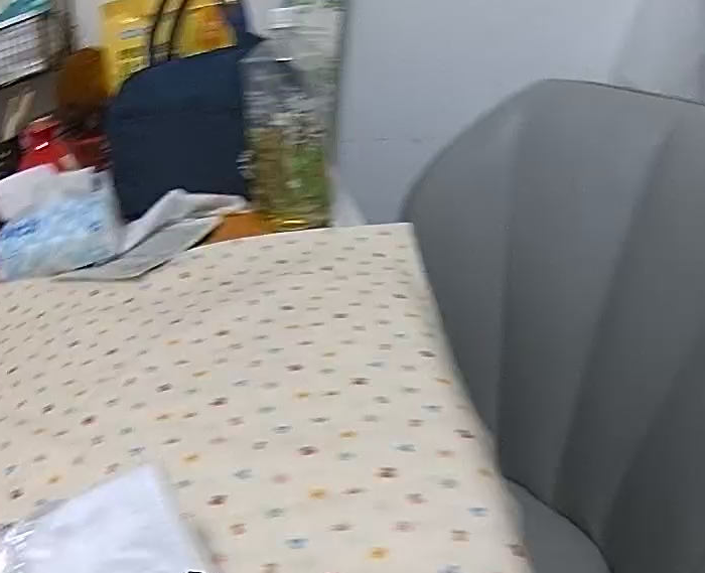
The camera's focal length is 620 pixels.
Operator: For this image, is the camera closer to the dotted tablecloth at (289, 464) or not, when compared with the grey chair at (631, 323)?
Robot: yes
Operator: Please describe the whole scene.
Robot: A table with a cream cloth covered in small multicoloured marks stands next to a grey chair with a ribbed back. At the far end of the table are a dark blue bag with handles, a clear bottle holding yellowish-green contents, a blue and white pack and some crumpled grey material. A white item lies at the near edge, and the wall behind is pale.
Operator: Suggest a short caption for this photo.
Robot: A cluttered table beside a chair
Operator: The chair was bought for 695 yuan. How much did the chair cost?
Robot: 695 yuan
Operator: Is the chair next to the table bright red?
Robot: No, the chair is grey.
